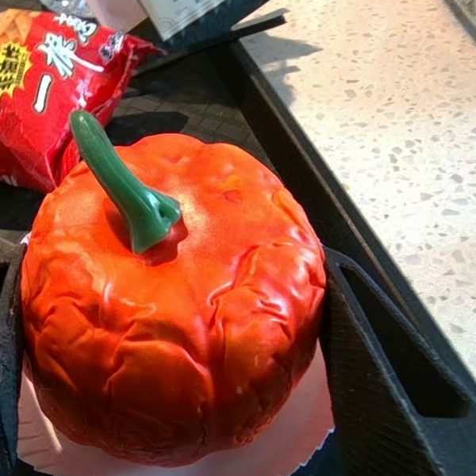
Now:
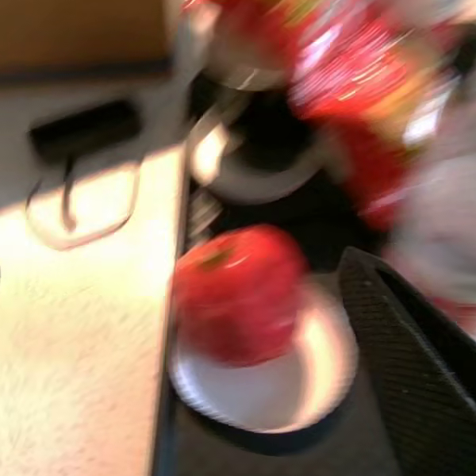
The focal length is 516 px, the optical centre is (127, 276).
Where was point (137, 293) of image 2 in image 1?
out of view
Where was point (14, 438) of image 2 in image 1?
out of view
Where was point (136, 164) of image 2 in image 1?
out of view
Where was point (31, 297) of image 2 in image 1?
out of view
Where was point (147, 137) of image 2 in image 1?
out of view
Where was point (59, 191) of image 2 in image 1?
out of view
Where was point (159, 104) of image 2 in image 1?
out of view
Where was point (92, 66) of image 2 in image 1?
out of view
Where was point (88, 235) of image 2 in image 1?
out of view
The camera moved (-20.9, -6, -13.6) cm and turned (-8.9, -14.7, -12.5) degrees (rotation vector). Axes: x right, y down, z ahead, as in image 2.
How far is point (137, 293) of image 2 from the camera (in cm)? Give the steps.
In image 1: out of view, so can't triangulate
Estimated depth ≈ 38.0 cm
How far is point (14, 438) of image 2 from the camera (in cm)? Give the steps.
In image 1: out of view, so can't triangulate
Estimated depth ≈ 33.7 cm
